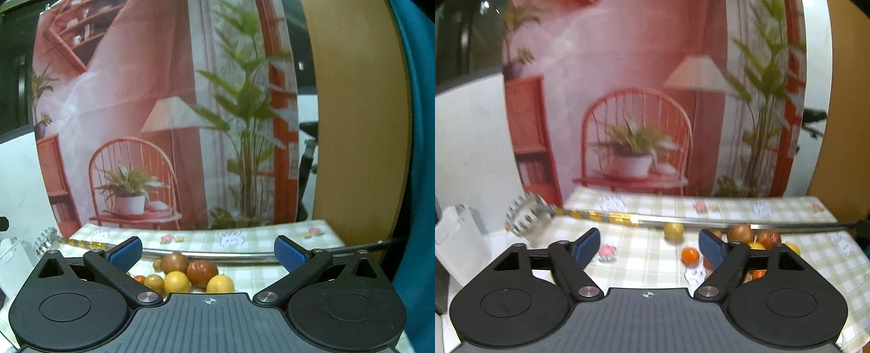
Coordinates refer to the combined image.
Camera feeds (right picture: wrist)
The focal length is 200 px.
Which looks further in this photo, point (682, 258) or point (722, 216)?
point (722, 216)

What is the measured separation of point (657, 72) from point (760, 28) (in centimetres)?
41.7

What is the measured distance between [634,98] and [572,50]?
28.3 cm

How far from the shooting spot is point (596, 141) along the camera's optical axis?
686mm

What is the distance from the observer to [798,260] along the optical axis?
0.229ft

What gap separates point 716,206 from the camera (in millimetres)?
567

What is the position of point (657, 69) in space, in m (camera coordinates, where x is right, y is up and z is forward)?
(0.019, 0.357, 0.571)

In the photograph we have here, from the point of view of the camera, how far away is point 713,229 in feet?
1.493

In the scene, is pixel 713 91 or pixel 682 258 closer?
pixel 682 258

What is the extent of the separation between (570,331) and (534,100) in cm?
78.1

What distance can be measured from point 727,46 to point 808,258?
669 mm

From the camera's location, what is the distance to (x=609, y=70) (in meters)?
0.573

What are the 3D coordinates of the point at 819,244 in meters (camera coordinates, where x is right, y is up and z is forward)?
(0.450, -0.166, 0.383)

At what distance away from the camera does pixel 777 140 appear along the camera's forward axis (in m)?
0.670

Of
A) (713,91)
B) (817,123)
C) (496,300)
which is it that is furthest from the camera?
(817,123)

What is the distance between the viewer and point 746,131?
2.176 feet

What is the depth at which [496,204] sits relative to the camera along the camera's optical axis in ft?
3.209

